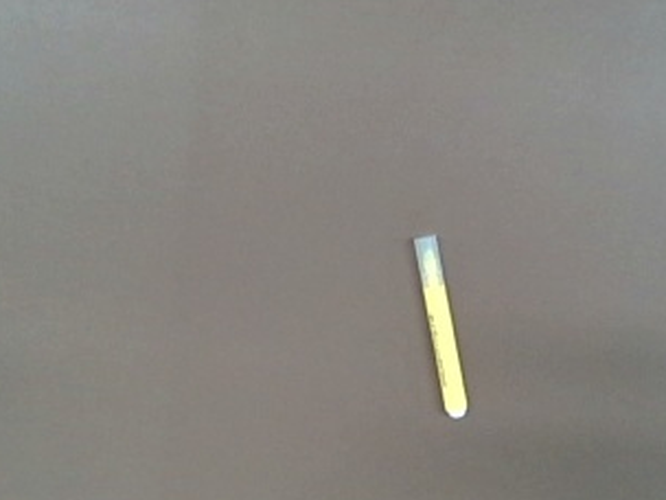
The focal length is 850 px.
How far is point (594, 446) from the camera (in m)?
0.62
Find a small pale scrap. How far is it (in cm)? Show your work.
Pixel: (430, 255)
Opposite edges: (425, 235), (458, 417)
Size in the image = sqrt((458 - 425)**2 + (417 - 235)**2) = 185 px
Physical size ~ 13.4 cm
Distance from the camera = focal length * physical size / size in the image = 850 * 13.4 / 185 = 61.6 cm
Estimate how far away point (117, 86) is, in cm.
56.6
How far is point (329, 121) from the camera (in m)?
0.58
